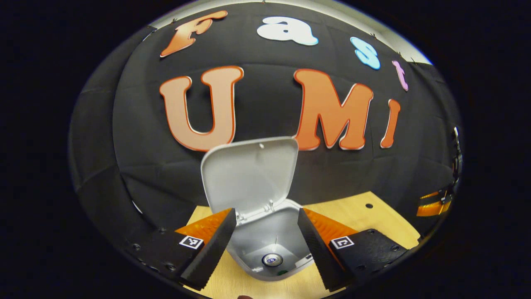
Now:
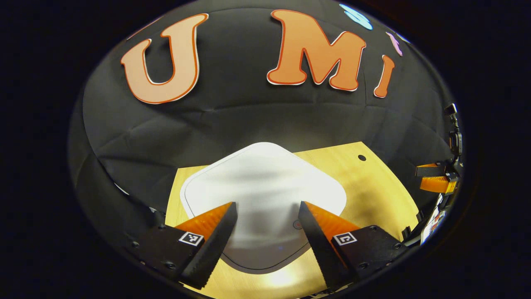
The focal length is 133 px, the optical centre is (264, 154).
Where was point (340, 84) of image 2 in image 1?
[349, 144]
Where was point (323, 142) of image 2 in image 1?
[333, 195]
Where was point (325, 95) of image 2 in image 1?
[335, 156]
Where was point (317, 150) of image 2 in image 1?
[327, 203]
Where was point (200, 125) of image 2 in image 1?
hidden
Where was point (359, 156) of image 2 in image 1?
[367, 204]
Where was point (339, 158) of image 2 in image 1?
[348, 209]
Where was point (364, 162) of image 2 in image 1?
[371, 210]
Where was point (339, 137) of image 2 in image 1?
[348, 190]
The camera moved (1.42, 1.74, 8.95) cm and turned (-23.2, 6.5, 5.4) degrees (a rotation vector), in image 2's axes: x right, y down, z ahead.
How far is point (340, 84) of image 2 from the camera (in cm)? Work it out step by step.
Match in image 1: (349, 144)
Lens distortion: too large to triangulate
Estimated depth ~ 36.1 cm
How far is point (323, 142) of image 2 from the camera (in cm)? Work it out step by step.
Match in image 1: (333, 195)
Lens distortion: too large to triangulate
Estimated depth ~ 66.5 cm
